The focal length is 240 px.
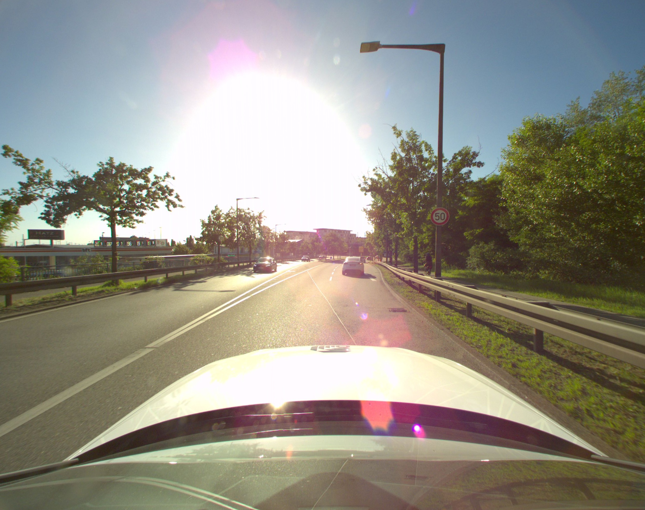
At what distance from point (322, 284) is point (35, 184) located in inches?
501

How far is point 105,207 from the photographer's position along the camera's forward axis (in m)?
12.0

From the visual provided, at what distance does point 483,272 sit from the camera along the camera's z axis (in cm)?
1816

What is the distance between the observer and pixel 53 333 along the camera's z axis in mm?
4962

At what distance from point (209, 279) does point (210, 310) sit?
35.0ft

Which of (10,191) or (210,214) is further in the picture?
(210,214)

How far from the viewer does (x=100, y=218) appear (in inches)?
446

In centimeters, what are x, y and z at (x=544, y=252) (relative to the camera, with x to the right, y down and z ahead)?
(1110, -6, 1234)

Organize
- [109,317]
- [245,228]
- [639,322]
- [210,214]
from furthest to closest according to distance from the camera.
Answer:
[245,228], [210,214], [109,317], [639,322]

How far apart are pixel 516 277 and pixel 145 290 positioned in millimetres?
18301

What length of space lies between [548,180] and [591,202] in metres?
2.96

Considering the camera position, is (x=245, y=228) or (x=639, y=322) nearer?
(x=639, y=322)

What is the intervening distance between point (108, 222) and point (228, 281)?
654 centimetres

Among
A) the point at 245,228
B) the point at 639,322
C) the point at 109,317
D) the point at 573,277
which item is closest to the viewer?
the point at 639,322

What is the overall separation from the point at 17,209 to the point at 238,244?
67.1ft

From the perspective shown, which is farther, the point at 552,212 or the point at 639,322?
the point at 552,212

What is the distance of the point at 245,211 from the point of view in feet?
123

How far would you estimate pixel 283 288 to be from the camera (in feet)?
39.3

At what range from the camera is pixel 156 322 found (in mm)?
5744

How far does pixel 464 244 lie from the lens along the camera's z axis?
28.2m

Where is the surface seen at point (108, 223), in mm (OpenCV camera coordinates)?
(-10933, -1478, 12061)

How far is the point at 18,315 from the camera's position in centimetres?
630

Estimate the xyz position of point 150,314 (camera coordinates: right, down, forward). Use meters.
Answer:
(-4.76, 1.63, 6.52)
